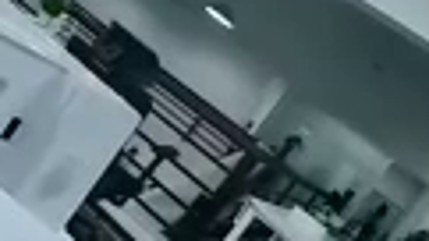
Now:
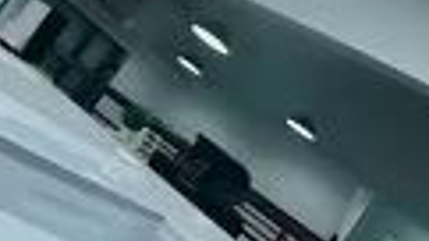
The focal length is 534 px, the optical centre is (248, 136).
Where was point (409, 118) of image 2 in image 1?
[319, 14]
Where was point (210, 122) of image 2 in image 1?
[128, 7]
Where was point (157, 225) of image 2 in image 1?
[66, 74]
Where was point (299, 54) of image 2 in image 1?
out of view
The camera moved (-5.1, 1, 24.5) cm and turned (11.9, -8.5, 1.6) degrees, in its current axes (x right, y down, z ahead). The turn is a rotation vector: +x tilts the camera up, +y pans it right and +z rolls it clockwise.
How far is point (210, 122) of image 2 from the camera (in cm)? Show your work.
In image 1: (128, 7)
Lens distortion: small
Corrected for the turn = (128, 7) rotated by (-11.9, 8.5, -1.6) degrees = (210, 124)
Parallax in y = 124 − 122 = 2 px, too small to triangulate
Estimated depth ≈ 499.6 cm
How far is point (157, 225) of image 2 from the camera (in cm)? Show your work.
In image 1: (66, 74)
Lens distortion: too large to triangulate
Estimated depth ≈ 20.7 cm
